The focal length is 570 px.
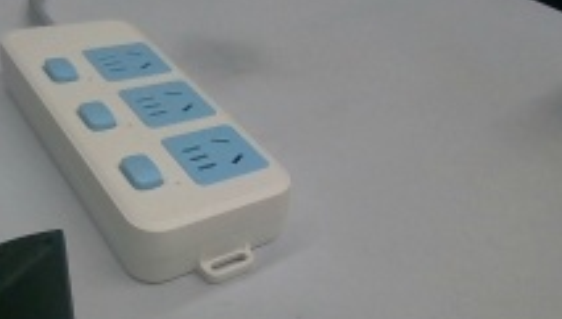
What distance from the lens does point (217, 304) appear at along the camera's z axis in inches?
8.42

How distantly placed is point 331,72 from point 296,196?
13.6 cm

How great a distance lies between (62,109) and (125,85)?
3.3 cm

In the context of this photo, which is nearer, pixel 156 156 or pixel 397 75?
pixel 156 156

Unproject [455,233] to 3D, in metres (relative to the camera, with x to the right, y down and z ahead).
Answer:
(0.083, 0.036, 0.270)

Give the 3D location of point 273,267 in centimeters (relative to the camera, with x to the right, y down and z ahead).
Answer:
(-0.3, 4.5, 23.4)

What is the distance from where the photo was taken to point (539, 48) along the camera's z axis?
1.563 feet

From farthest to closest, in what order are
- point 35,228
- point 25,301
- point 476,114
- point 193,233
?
point 476,114 > point 35,228 > point 193,233 > point 25,301

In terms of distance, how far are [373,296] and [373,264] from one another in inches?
0.73

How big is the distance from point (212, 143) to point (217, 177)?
0.023m

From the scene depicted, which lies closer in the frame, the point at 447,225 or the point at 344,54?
the point at 447,225

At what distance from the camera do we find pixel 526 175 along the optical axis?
322mm

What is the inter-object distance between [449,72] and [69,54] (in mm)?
257

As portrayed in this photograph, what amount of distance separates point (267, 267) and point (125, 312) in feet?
0.195

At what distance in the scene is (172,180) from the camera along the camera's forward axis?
22.4cm

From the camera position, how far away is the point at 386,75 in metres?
0.395

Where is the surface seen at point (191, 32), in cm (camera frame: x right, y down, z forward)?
(-6.0, -8.4, 39.7)

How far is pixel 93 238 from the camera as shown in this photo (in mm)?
230

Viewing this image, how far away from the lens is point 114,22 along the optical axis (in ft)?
1.070

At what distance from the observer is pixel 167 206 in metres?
0.212

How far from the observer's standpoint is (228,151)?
244 millimetres

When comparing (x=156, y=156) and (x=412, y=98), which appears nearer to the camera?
(x=156, y=156)

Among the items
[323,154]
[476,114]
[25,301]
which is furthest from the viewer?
[476,114]
